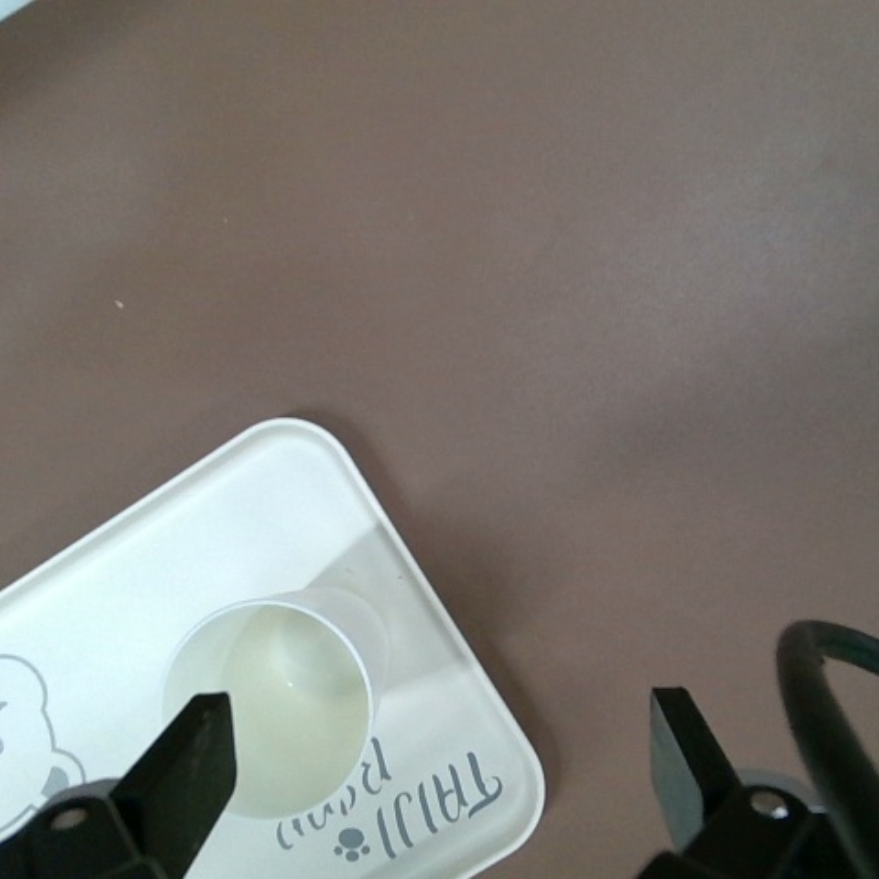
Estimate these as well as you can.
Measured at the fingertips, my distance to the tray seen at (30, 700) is 0.274 meters.
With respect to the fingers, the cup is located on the left.
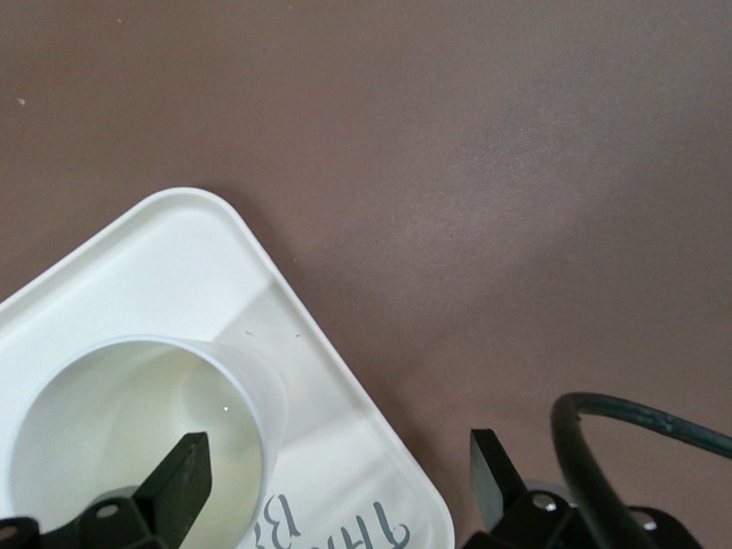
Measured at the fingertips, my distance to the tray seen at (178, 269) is 0.115 meters.
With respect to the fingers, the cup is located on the left.
